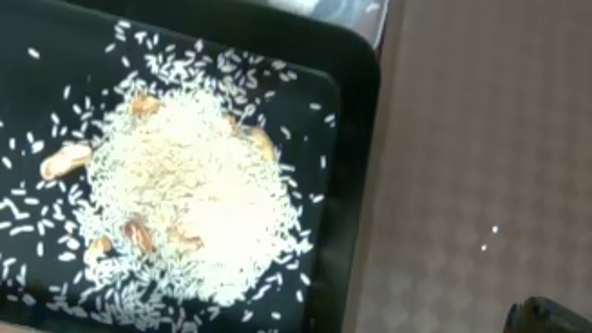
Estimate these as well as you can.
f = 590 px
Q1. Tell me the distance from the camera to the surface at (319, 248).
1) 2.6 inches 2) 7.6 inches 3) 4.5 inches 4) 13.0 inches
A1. 4

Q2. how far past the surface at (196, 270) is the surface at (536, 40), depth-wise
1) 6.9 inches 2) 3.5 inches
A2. 2

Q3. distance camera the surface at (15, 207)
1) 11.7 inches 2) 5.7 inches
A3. 1

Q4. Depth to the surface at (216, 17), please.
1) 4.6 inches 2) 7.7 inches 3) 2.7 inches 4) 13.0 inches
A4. 4

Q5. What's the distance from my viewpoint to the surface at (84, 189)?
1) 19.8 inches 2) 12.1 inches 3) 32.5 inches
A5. 2

